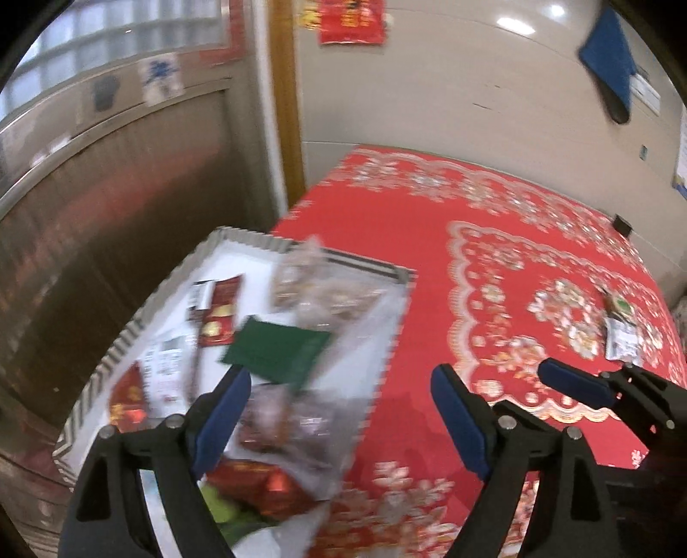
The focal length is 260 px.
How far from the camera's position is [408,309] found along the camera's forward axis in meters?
0.25

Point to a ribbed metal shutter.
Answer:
[107, 215]

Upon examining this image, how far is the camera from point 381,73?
0.46 meters

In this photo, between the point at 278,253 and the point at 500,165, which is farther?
the point at 500,165

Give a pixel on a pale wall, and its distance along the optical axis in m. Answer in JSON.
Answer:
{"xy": [451, 86], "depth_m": 0.429}

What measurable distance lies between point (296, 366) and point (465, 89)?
0.67m

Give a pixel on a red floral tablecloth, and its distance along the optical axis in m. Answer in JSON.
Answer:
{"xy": [494, 266], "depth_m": 0.286}

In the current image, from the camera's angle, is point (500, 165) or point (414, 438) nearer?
point (414, 438)

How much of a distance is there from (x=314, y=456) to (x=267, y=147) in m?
0.65

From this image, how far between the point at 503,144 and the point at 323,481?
737mm

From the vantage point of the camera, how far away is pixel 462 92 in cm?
43.0

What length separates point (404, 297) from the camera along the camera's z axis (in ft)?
0.68

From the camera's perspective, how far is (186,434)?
2.48 inches

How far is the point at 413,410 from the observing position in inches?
7.16

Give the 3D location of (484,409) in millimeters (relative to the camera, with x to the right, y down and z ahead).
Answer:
(50, 39, 75)

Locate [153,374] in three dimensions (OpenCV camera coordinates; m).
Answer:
(-0.155, 0.066, 0.173)

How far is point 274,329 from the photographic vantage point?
0.676 ft

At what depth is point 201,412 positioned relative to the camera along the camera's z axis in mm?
74

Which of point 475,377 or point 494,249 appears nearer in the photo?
point 475,377

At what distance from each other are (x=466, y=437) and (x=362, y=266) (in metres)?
0.19

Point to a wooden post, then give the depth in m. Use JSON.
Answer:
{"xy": [286, 107], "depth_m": 0.519}
